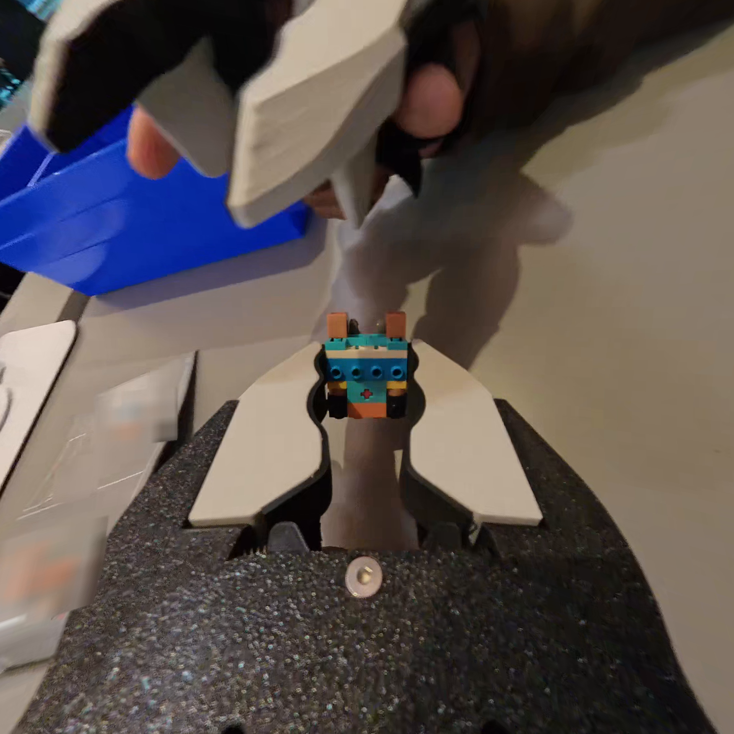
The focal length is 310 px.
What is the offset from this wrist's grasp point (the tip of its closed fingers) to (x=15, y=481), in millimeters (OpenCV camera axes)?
(-293, 105, 113)

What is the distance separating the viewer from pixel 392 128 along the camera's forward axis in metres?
0.105

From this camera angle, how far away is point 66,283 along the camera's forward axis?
0.307 meters

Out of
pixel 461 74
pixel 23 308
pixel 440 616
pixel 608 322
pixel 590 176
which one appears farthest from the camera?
pixel 23 308

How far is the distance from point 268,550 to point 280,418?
0.036m

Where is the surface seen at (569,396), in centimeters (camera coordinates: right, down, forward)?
(9.2, 1.3, 14.0)

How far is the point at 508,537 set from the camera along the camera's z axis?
0.059 metres

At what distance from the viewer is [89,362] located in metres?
0.288

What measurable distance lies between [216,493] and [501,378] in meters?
0.134

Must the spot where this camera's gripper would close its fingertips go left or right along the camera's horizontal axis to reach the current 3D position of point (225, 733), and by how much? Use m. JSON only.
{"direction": "left", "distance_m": 0.017}

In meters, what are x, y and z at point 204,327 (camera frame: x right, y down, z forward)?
(-0.132, -0.032, 0.250)

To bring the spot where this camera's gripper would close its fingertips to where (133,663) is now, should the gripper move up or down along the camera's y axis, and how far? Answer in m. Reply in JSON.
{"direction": "down", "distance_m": 0.049}

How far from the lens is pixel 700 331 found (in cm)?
13.2

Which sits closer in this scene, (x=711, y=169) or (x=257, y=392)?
(x=257, y=392)

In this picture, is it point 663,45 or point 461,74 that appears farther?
point 663,45

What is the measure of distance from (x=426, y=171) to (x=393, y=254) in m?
0.076

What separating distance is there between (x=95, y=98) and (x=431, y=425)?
0.399 ft

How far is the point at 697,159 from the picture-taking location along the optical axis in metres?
0.160

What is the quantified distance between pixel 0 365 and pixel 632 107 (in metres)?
0.593

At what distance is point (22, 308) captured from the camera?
1.270 feet

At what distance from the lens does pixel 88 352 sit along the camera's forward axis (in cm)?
29.5

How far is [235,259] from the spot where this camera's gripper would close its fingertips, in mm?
191

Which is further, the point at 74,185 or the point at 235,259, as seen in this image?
the point at 235,259

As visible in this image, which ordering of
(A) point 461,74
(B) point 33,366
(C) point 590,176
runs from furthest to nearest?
(B) point 33,366 > (C) point 590,176 > (A) point 461,74

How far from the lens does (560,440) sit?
0.134 metres

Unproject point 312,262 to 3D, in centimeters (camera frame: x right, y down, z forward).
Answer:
(-4.1, -8.0, 23.4)

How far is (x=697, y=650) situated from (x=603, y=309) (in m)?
0.129
